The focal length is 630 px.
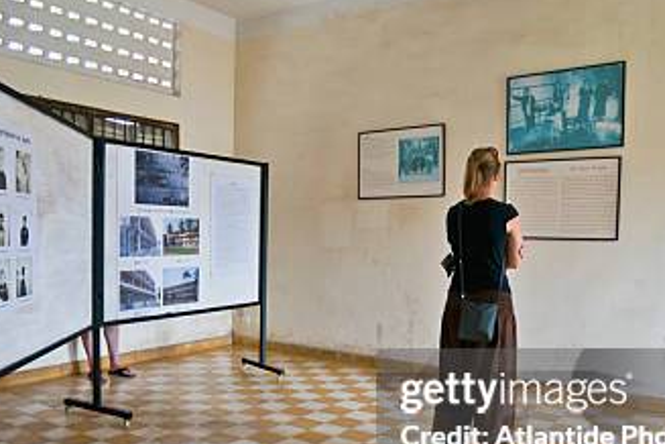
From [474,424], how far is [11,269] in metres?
2.45

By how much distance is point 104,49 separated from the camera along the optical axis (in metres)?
5.56

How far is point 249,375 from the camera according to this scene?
5.43 meters

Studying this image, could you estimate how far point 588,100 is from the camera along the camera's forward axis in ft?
16.5

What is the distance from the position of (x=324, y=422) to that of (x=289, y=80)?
3738 mm

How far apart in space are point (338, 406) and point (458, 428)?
1343 mm

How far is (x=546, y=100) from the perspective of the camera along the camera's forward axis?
5.21 m

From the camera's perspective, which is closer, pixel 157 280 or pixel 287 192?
pixel 157 280

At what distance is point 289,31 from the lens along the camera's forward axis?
6.65 m

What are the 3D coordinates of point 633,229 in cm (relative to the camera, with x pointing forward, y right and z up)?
(485, 215, -7)

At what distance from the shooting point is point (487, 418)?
3.35 meters

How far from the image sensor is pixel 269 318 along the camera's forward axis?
6730mm

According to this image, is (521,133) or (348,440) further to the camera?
(521,133)

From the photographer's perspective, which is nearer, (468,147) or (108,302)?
(108,302)

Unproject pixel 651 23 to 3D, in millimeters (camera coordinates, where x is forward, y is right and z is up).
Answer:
(4834, 2210, 1371)

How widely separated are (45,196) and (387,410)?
284cm

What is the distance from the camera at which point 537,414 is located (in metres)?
4.58

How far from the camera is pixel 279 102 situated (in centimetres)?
668

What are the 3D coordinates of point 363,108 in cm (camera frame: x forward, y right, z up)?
(617, 26, 106)

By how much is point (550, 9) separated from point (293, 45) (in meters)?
2.49

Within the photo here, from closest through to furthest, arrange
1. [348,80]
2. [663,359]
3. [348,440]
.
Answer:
[348,440] < [663,359] < [348,80]

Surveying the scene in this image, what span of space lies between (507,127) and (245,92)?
288cm

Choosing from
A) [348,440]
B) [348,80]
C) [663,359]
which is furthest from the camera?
[348,80]
